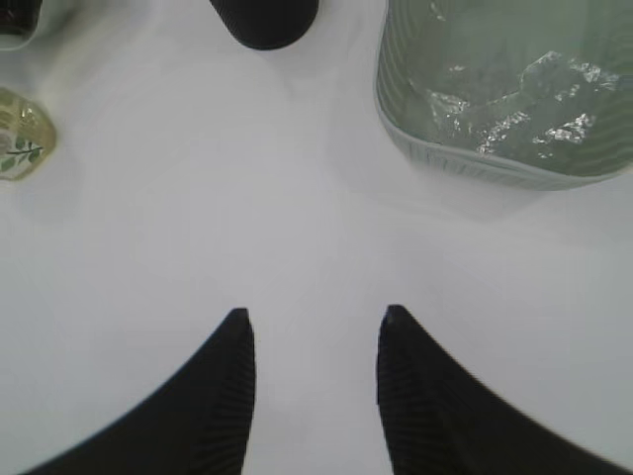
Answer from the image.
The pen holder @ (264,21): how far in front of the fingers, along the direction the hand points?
Looks like 0.266 m.

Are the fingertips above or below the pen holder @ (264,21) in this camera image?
In the camera image, the fingertips are below the pen holder @ (264,21).

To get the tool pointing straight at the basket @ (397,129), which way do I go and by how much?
You'd go 0.048 m to the right and 0.009 m up.

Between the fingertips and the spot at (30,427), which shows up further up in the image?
In the image, the fingertips appear further up.

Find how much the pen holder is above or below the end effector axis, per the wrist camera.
0.058 m up.

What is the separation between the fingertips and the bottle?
About 0.341 m straight-line.

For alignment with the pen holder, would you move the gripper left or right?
Looks like left.

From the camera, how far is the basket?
0.260 m from the camera.

